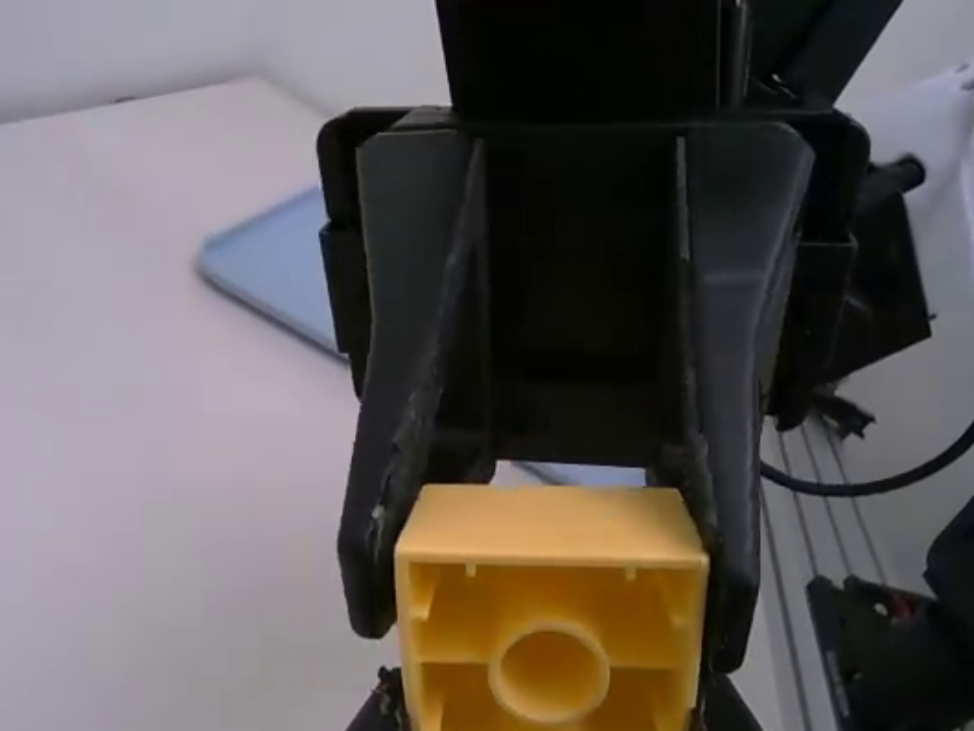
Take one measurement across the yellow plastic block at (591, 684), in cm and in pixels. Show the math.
Physical span ≈ 2.9 cm
Edges: (405, 684), (695, 684)
Apparent span = 695 - 405 = 290 px
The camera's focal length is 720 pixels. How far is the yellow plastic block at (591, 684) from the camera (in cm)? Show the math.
Distance from the camera = focal length * physical span / apparent span = 720 * 2.9 / 290 = 7.2 cm
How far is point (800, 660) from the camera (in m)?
0.497
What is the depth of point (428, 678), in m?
0.075
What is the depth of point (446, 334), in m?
0.094
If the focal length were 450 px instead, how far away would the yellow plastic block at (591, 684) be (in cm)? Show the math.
Distance from the camera = focal length * physical span / apparent span = 450 * 2.9 / 290 = 4.5 cm
